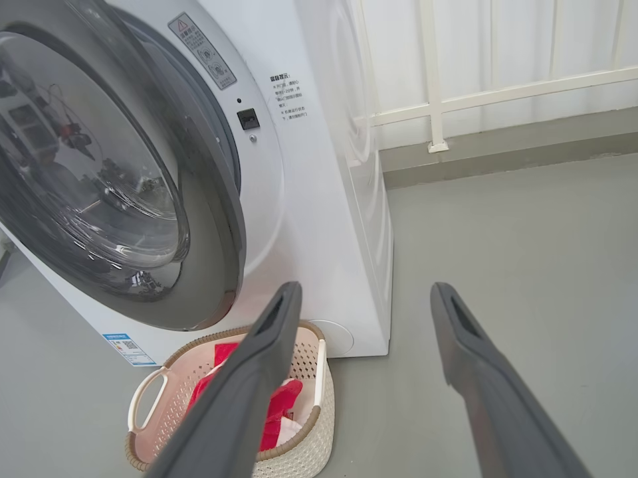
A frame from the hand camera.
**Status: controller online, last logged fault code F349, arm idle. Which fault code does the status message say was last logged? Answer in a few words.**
F349

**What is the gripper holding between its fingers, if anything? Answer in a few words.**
Nothing, it is empty

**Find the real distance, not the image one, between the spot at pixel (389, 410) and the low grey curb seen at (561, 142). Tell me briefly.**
Roughly 1068mm.

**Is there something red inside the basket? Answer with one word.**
Yes

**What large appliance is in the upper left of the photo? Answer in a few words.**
A front-loading washing machine

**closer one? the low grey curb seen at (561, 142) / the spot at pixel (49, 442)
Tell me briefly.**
The spot at pixel (49, 442) is the nearer one.

